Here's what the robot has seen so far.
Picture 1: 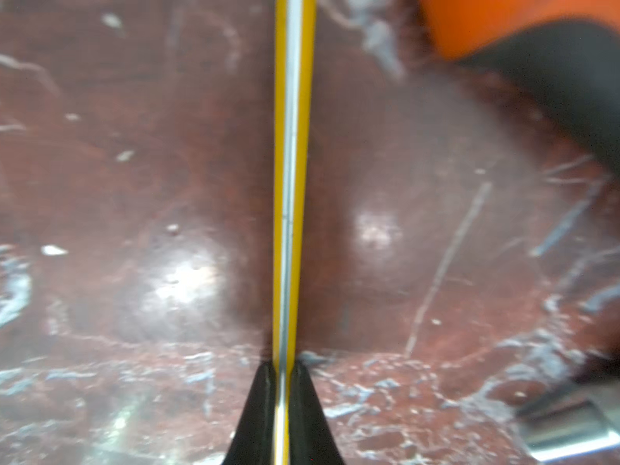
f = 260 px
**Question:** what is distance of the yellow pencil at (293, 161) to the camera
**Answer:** 6 centimeters.

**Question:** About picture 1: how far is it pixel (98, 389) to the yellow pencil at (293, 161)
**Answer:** 11 centimeters.

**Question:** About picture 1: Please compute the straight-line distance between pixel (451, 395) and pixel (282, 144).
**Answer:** 11 centimeters.

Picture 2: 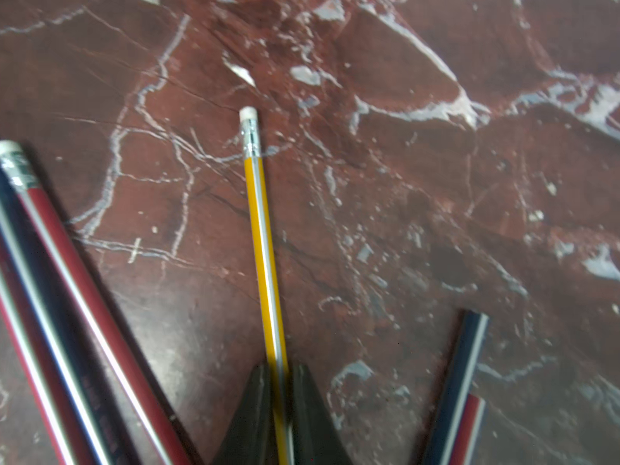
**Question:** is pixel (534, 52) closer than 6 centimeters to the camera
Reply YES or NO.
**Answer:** NO.

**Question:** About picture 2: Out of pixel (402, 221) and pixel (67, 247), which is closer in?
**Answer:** Pixel (67, 247).

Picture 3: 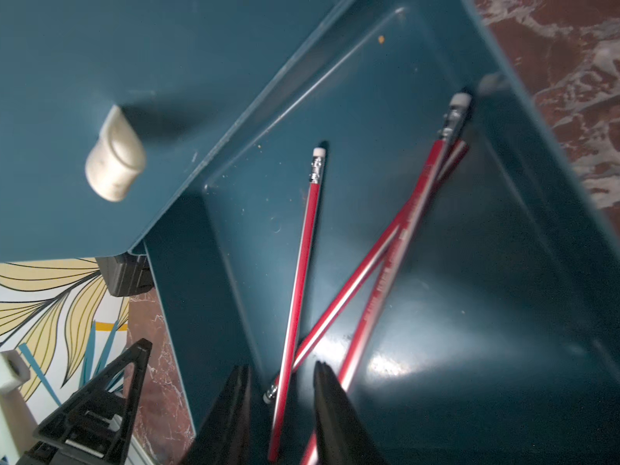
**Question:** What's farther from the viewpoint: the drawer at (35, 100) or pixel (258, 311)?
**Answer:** Pixel (258, 311).

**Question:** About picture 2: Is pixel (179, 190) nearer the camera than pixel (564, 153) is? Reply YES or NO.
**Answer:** YES.

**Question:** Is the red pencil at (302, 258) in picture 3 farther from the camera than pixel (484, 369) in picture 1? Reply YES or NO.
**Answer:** YES.

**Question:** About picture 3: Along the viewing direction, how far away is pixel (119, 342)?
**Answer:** 53 centimeters.

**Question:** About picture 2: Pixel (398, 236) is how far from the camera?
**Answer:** 12 centimeters.

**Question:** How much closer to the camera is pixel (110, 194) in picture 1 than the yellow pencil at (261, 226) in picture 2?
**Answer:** 4 centimeters.

